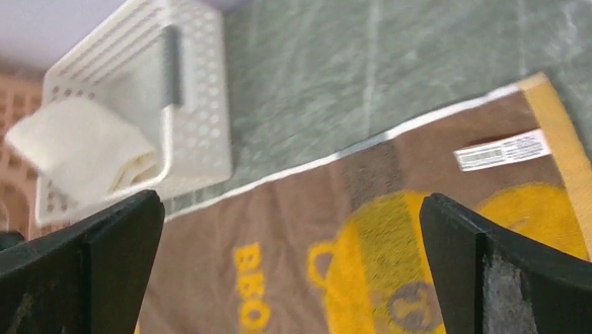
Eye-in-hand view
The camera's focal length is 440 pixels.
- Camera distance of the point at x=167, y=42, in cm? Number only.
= 40.6
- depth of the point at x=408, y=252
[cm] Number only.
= 31.6
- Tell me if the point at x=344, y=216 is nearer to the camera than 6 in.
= Nope.
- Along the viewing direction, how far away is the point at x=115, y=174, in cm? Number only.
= 51.1
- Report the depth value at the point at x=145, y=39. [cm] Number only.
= 52.9
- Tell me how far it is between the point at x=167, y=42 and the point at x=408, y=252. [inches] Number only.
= 11.1
